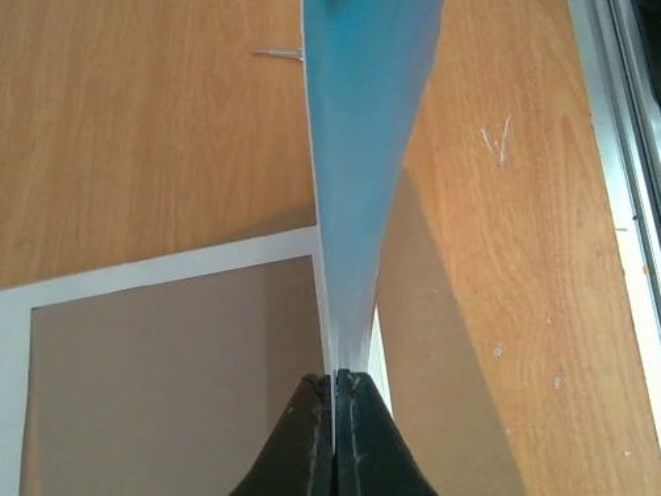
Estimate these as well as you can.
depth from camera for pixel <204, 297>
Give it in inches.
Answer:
18.6 inches.
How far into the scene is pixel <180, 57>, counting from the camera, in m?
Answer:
0.556 meters.
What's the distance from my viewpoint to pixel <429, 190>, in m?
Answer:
0.438 meters.
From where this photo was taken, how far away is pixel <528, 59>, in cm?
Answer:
44.0 centimeters.
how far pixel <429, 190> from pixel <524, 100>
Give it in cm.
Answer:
11.3 centimeters.
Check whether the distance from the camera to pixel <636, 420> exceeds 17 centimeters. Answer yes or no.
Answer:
Yes.
